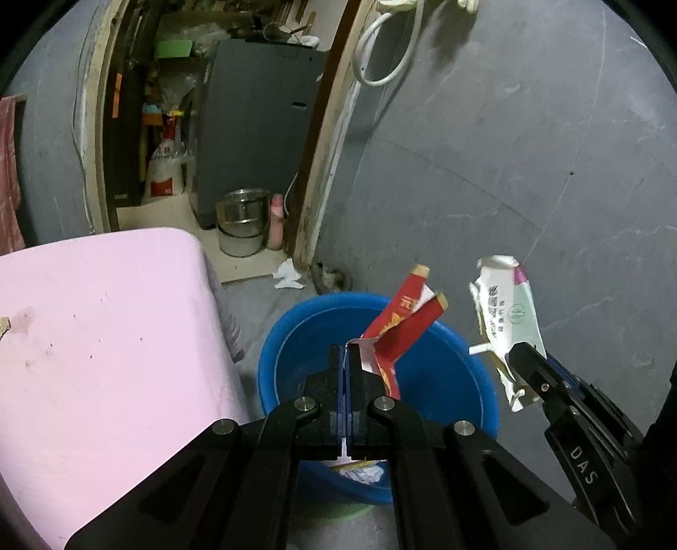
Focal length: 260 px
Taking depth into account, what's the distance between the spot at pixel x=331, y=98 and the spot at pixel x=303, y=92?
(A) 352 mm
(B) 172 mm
(A) 352 mm
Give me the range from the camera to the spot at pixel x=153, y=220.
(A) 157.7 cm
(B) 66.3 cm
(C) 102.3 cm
(C) 102.3 cm
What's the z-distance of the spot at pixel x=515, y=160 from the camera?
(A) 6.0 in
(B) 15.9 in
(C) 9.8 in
(B) 15.9 in
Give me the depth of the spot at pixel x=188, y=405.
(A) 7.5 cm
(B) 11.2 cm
(B) 11.2 cm
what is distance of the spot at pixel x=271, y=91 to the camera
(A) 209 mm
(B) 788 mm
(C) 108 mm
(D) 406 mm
(B) 788 mm
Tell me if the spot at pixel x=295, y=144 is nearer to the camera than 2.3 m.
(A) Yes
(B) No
(A) Yes
